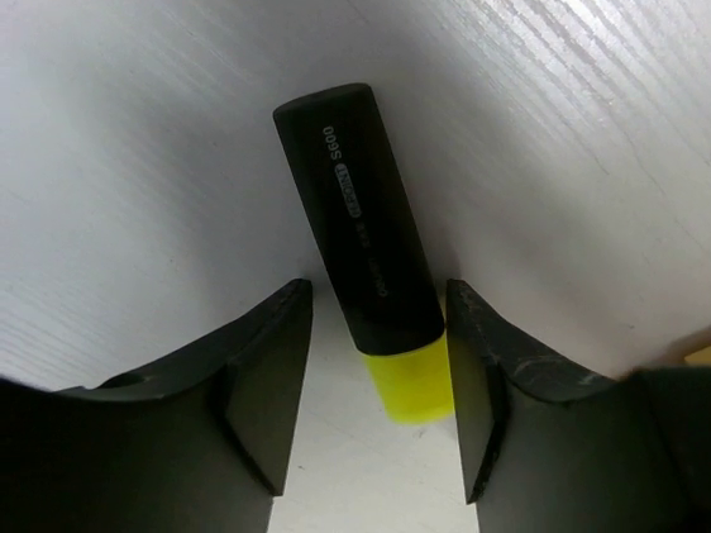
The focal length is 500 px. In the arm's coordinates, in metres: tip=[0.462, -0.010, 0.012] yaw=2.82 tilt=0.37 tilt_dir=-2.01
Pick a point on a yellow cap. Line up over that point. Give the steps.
Yellow cap: at (411, 380)
Where the gripper would land: (377, 289)
Offset right in the image: about 0.009 m
Offset up in the image: about -0.023 m
Image right, in the arm's axes = (cos(yaw), sin(yaw)) = (cos(2.82), sin(2.82)) = (-0.949, 0.316)
Image up, in the arm's axes = (-sin(yaw), cos(yaw)) = (-0.316, -0.949)
Move = offset right * image right + offset up * image up = 0.009 * (-0.949, 0.316) + (-0.023) * (-0.316, -0.949) = (-0.001, 0.025) m
Goal = tip + move = (0.462, -0.010) + (-0.001, 0.025) = (0.461, 0.015) m
Distance to move = sqrt((-0.001)^2 + 0.025^2) = 0.025 m
Lined up before moving (within 0.02 m)? 0.025 >= 0.02, so no
